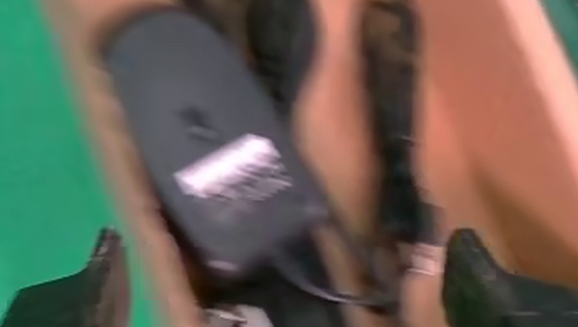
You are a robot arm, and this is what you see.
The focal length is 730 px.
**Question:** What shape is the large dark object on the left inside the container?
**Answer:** It is a long oval with rounded ends.

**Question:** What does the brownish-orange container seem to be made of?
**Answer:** It seems to be made of cardboard.

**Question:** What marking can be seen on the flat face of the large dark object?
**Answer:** A pale label-like patch

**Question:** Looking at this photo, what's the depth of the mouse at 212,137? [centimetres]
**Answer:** 26.4 cm

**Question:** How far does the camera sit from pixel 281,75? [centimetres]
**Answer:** 29.9 cm

